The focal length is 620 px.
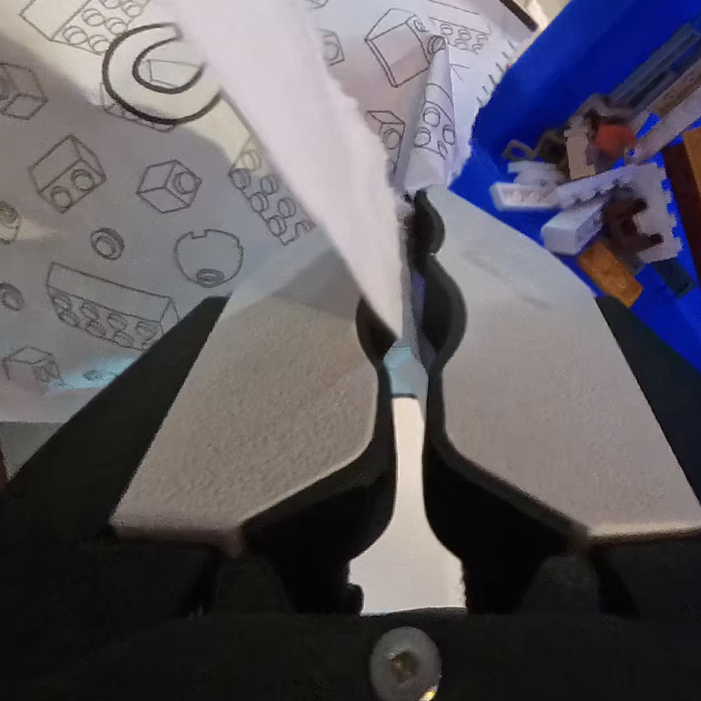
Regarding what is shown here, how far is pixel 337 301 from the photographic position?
9.6 centimetres

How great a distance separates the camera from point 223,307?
0.10 m

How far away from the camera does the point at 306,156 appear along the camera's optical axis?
0.268 feet

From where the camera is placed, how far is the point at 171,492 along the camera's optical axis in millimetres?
74

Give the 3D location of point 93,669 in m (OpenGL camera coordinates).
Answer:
(-0.020, -0.024, -0.058)

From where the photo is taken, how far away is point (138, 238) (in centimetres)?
13.4

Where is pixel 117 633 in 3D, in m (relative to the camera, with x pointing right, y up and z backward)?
(-0.020, -0.024, -0.064)

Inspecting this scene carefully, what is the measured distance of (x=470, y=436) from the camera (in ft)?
0.25

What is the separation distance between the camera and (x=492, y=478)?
0.233ft

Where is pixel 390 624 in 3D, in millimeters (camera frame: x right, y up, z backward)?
(4, -22, -57)

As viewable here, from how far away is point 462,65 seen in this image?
0.17m

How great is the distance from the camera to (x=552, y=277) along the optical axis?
0.10 metres
